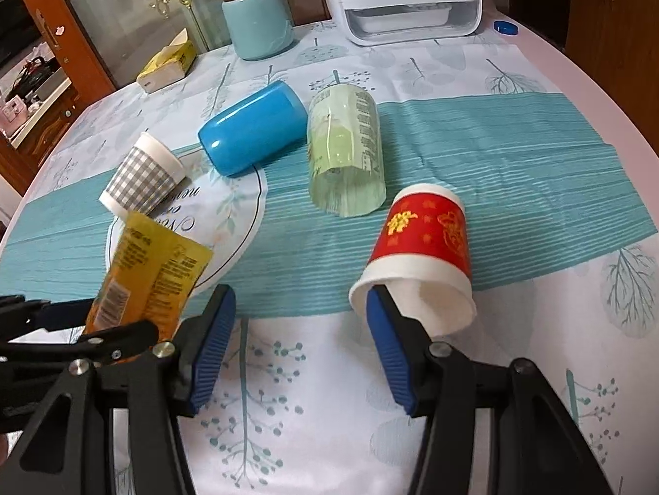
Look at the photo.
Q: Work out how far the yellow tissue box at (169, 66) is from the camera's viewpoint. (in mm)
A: 517 millimeters
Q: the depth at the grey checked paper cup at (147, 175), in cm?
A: 27.3 centimeters
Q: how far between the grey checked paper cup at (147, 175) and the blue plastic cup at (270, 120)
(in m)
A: 0.135 meters
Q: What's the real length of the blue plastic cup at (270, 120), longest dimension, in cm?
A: 10.2 centimeters
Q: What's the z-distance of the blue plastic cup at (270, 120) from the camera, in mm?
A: 275 millimeters
